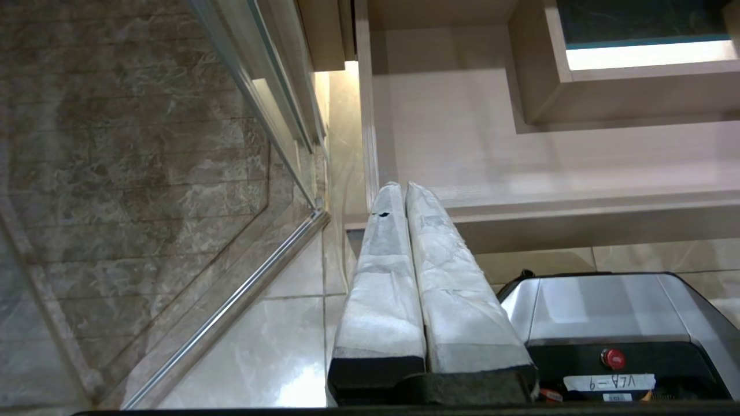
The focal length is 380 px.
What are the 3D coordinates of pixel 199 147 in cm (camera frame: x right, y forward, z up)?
(-36.1, 80.2, 14.0)

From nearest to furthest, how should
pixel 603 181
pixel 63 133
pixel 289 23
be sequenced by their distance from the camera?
1. pixel 289 23
2. pixel 603 181
3. pixel 63 133

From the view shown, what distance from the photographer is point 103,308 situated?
2.336ft

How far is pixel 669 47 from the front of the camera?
2.120 feet

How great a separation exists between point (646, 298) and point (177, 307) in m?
0.78

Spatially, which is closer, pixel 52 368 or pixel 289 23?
pixel 289 23

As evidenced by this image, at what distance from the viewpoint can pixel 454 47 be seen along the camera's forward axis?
0.61m

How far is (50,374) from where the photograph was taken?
685 mm

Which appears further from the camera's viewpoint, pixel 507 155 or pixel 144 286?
pixel 144 286

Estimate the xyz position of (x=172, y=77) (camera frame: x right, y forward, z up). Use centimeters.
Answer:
(-44.3, 84.7, 30.7)

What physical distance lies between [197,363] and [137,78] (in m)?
0.64

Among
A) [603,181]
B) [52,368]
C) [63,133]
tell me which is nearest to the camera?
[603,181]

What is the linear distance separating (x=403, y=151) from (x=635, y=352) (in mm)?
420

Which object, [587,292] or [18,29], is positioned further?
[18,29]

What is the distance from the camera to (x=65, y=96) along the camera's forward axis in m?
0.84

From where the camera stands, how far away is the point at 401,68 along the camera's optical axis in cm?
60.2

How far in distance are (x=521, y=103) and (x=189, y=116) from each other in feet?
2.21

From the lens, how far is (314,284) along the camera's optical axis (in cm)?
73.9

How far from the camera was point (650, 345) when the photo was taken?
19.89 inches

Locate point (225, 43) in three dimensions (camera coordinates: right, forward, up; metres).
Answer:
(-0.124, 0.326, 0.147)

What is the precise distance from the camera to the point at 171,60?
858mm

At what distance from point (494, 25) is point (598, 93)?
8.46 inches

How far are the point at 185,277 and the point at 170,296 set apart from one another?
42 millimetres
